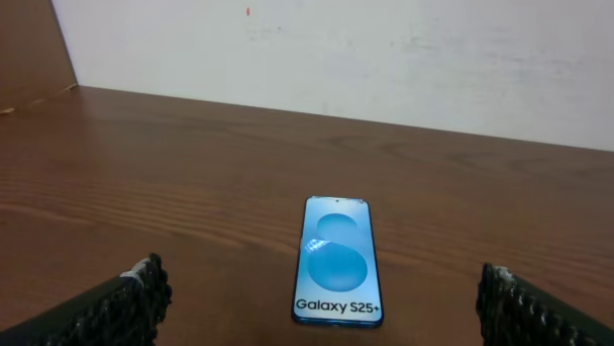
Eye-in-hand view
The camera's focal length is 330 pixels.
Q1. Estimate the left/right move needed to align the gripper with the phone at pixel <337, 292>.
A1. Right: 0.011 meters.

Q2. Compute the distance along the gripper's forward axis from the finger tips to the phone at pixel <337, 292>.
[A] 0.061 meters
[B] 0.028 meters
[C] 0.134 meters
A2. C

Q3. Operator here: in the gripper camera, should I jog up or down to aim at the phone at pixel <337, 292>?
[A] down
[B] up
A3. A

